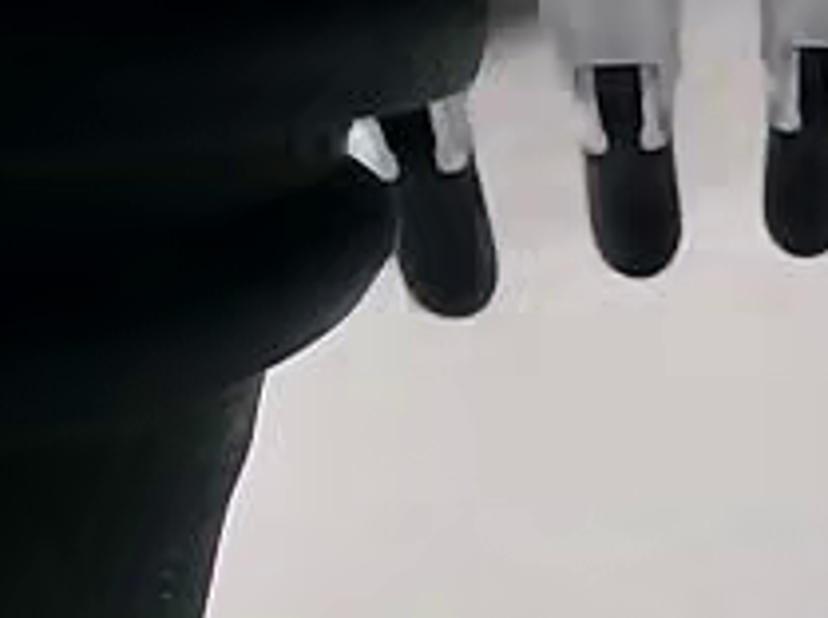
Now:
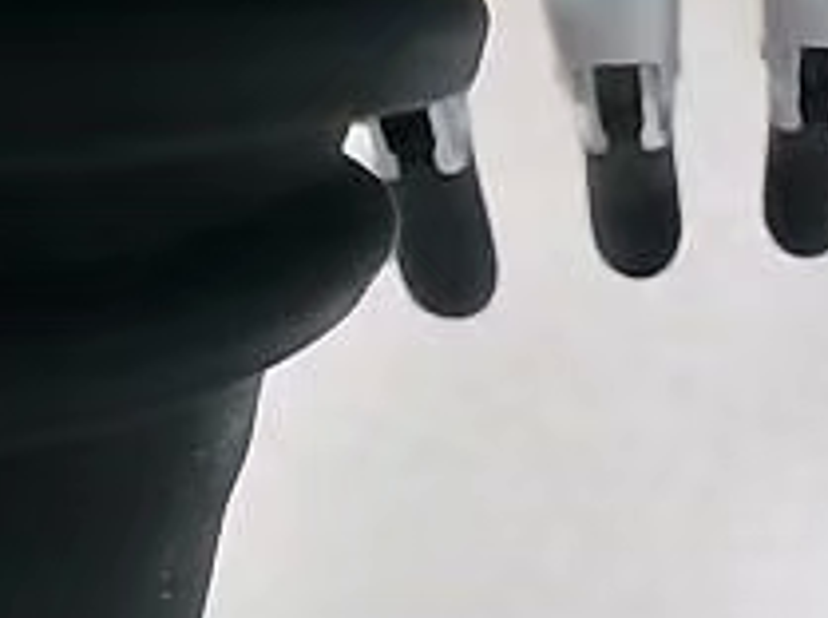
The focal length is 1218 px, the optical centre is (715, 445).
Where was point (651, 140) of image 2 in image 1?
on the gripper
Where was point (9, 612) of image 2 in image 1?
on the gripper
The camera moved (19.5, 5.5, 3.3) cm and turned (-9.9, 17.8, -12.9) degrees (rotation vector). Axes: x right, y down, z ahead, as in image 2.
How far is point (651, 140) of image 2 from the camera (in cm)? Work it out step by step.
Match in image 1: it moves with the camera, so can't triangulate
Depth ≈ 15.1 cm
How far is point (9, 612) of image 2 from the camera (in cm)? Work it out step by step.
Match in image 1: it moves with the camera, so can't triangulate
Depth ≈ 7.0 cm
